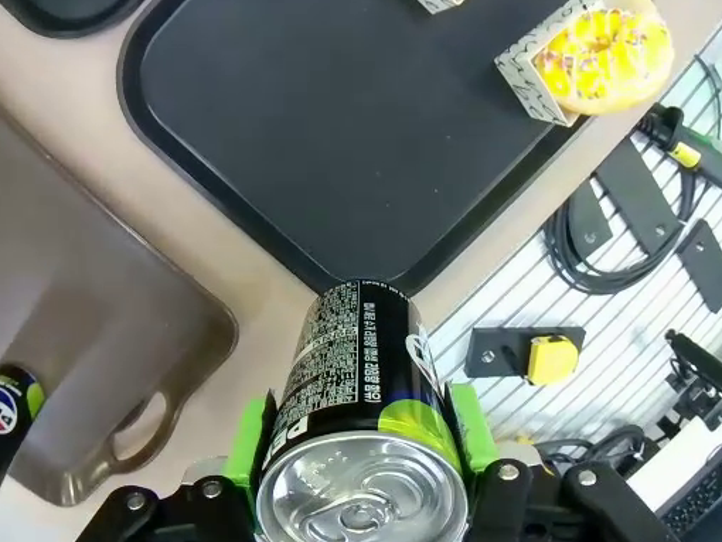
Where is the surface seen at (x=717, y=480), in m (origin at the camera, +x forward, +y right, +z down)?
(0.712, 0.644, 0.376)

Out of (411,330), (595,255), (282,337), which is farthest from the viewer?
(595,255)

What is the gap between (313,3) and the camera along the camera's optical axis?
11.62 inches

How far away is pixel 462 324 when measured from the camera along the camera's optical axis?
1.893 ft

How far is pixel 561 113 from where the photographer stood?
29.3 centimetres

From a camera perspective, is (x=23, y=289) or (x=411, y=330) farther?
(x=23, y=289)

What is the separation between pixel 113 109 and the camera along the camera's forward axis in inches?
11.81

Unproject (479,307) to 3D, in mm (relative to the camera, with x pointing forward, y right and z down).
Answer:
(572, 135, 42)

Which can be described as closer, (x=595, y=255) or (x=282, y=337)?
(x=282, y=337)

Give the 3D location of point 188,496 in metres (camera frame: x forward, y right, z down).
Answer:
(0.100, -0.037, 0.049)

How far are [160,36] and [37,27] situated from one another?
0.089 meters

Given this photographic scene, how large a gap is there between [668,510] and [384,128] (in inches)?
32.58

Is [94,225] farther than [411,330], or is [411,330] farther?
[94,225]

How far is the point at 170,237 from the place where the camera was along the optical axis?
0.338 m

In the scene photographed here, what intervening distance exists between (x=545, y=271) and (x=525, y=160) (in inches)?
9.68

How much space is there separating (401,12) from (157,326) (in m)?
0.280

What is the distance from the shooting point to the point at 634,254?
58.0 centimetres

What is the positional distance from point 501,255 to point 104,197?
0.296 meters

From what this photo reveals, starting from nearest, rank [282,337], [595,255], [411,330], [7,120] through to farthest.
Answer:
[411,330] → [7,120] → [282,337] → [595,255]

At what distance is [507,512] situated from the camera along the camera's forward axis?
89 millimetres

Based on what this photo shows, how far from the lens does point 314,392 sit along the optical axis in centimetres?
12.2

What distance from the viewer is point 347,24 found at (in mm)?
304

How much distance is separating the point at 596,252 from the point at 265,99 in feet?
1.424
